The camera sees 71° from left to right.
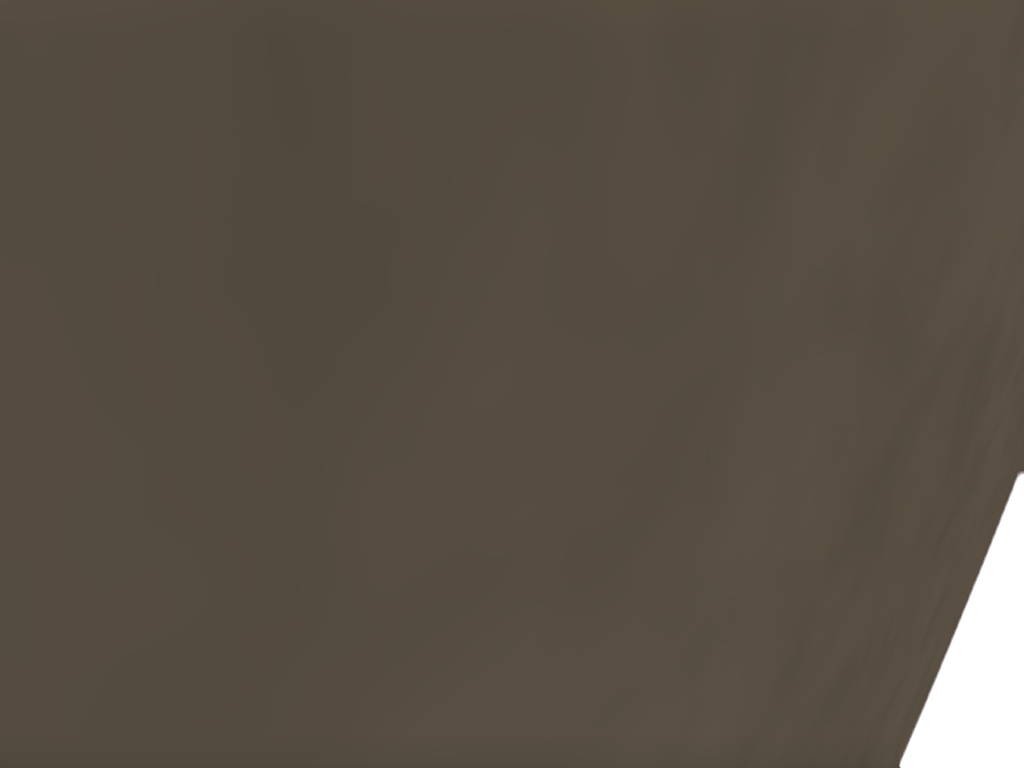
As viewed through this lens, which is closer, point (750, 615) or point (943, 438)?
point (750, 615)

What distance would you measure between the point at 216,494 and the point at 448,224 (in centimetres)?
7.4

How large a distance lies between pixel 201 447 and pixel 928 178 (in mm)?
401

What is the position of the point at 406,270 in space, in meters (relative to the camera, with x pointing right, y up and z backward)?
(-0.023, 0.024, -0.153)

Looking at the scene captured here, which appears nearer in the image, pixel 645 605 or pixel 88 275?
pixel 88 275

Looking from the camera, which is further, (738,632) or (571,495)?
(738,632)

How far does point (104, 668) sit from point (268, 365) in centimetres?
6.2

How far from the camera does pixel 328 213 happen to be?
13.6cm

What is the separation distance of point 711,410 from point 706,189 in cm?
8.9

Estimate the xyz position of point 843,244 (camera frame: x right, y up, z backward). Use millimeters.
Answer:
(152, 64, -327)

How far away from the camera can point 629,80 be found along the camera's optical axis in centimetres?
18.7

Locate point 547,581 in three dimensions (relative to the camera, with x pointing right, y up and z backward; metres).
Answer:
(0.011, -0.063, -0.229)

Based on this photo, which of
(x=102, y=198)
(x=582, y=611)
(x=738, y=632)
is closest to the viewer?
(x=102, y=198)

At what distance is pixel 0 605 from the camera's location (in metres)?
0.114

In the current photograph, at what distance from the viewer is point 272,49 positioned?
12.0cm

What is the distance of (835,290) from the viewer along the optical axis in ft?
1.103

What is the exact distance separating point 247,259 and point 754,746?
0.476m

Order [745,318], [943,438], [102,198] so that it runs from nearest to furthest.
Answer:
[102,198], [745,318], [943,438]

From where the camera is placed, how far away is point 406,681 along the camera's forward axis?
19.3cm

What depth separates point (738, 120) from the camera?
231 millimetres

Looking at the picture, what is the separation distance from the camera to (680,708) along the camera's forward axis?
0.349 metres

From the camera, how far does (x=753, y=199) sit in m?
0.254

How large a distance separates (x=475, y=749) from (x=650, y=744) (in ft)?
0.465
